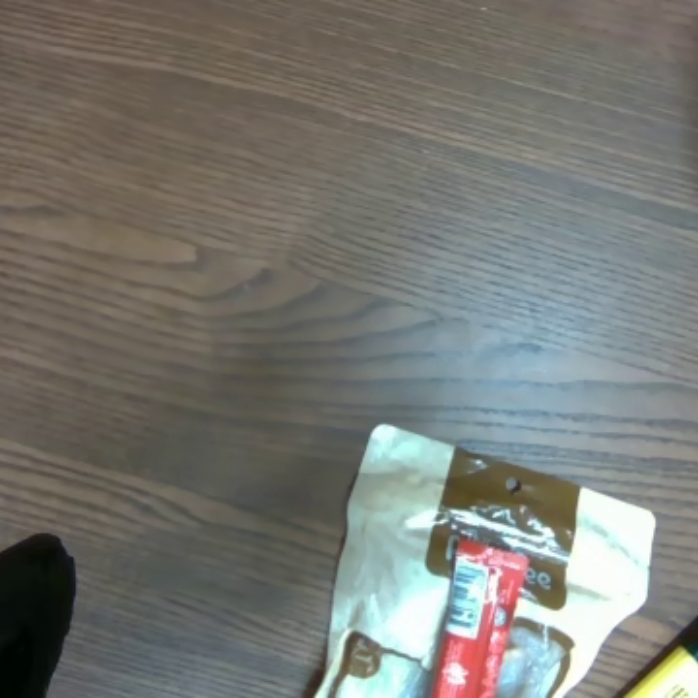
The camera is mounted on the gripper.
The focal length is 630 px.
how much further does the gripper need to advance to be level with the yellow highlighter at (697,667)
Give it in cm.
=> 14.1 centimeters.
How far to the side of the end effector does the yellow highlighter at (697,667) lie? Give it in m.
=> 0.148 meters right.
